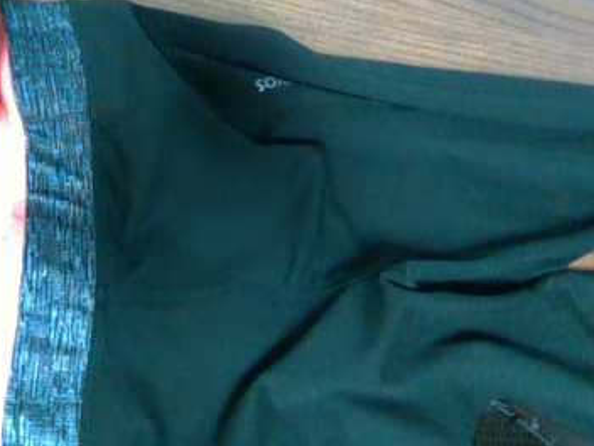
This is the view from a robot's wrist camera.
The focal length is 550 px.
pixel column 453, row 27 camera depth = 40.3 cm
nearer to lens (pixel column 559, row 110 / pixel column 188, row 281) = Pixel column 188, row 281
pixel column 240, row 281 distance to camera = 30.4 cm
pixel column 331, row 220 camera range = 33.2 cm
